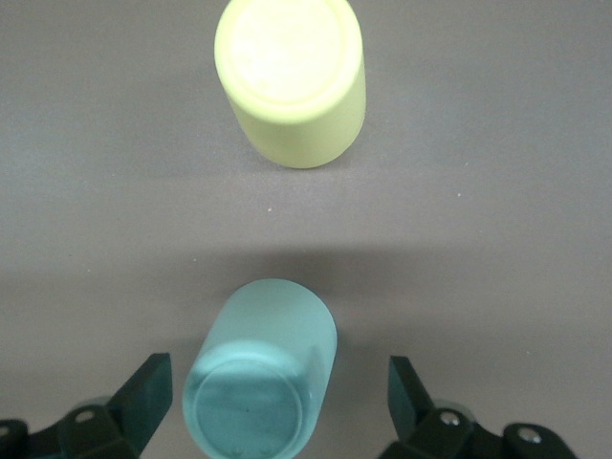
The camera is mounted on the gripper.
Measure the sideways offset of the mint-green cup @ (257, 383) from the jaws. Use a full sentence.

The sideways correction needed to align the end effector with the mint-green cup @ (257, 383) is 0.3 in to the left.

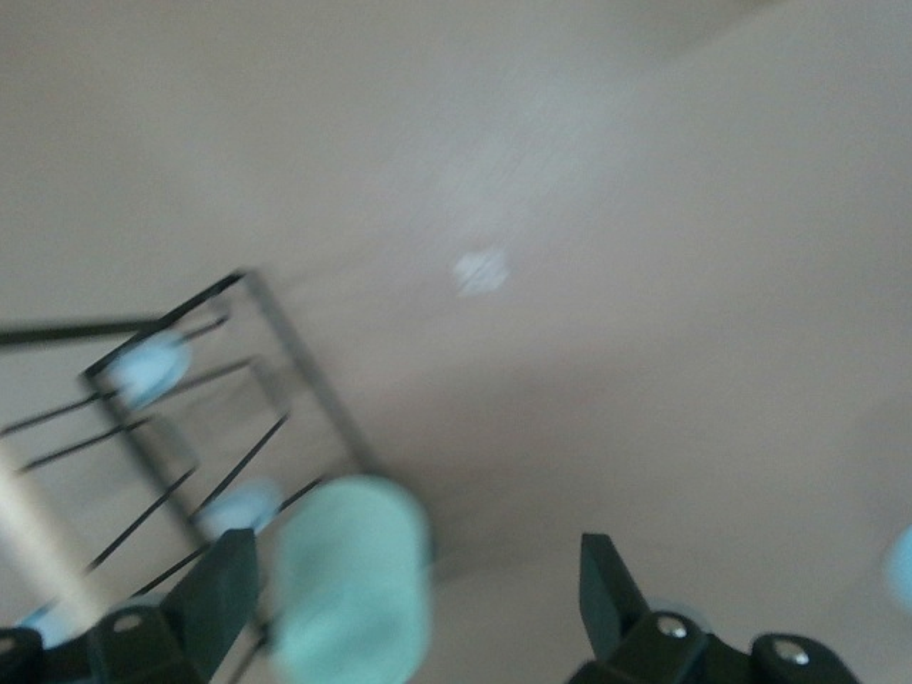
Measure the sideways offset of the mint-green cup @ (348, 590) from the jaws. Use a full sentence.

The sideways correction needed to align the end effector with the mint-green cup @ (348, 590) is 1.8 in to the left.

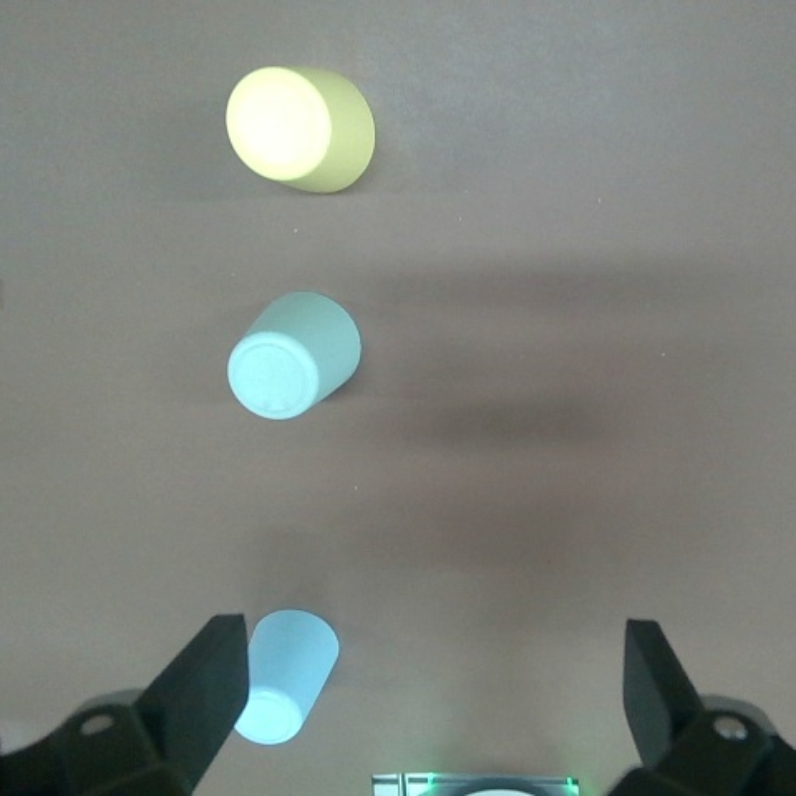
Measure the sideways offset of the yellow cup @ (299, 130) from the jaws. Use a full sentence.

The sideways correction needed to align the end effector with the yellow cup @ (299, 130) is 3.4 in to the left.

